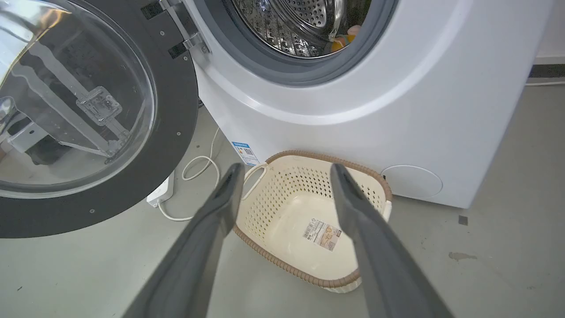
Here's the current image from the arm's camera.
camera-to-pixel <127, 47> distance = 328 millimeters
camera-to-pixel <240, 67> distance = 454 millimeters
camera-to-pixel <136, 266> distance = 655 millimeters
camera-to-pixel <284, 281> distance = 483 millimeters
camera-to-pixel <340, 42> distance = 526 millimeters
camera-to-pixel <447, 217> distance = 460 millimeters
